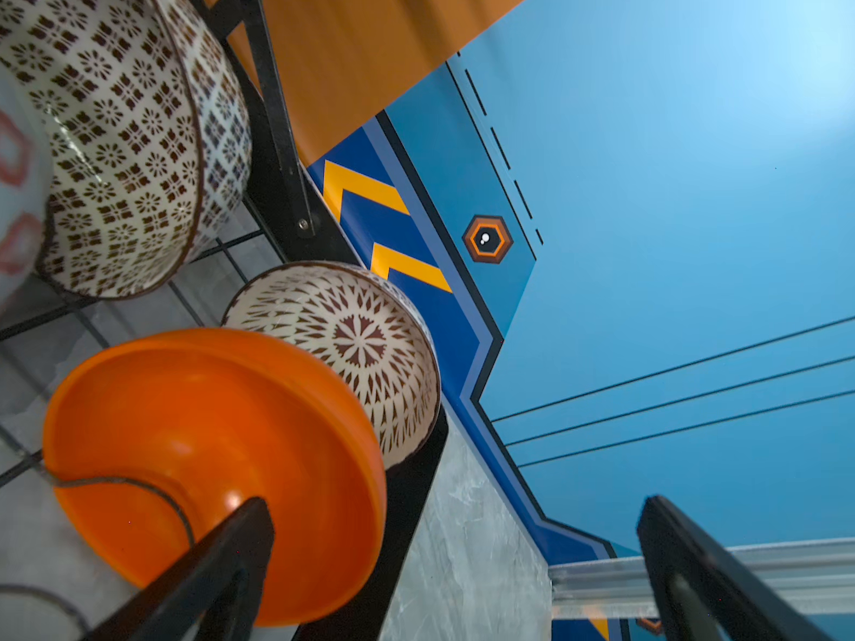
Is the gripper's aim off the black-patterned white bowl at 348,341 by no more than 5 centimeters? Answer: No
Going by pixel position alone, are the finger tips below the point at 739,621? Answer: No.
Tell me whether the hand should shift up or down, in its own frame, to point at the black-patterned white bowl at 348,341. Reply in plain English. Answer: For pointing at the black-patterned white bowl at 348,341, the required vertical shift in gripper coordinates is down.
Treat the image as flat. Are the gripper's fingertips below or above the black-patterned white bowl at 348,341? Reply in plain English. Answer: In the image, the gripper's fingertips are below the black-patterned white bowl at 348,341.
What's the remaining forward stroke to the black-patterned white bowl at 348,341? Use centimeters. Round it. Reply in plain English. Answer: Projected onto the approach axis, the distance from the fingertips to the black-patterned white bowl at 348,341 comes to 13 centimeters.
